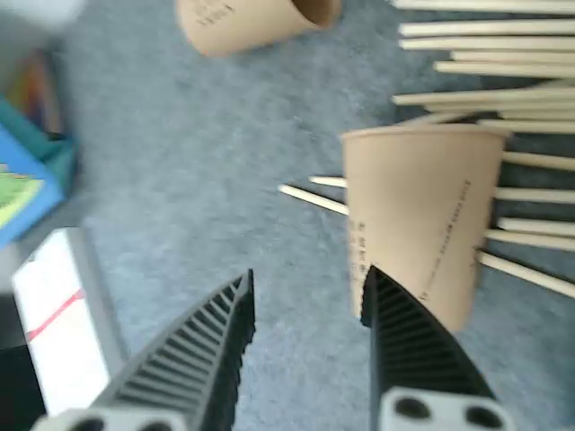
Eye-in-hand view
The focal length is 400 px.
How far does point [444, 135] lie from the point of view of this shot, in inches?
6.4
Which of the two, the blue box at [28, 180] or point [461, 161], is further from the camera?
blue box at [28, 180]
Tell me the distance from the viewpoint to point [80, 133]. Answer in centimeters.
41.9
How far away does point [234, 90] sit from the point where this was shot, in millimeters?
304
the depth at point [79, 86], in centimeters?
42.5
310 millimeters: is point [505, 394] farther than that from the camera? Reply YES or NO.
NO
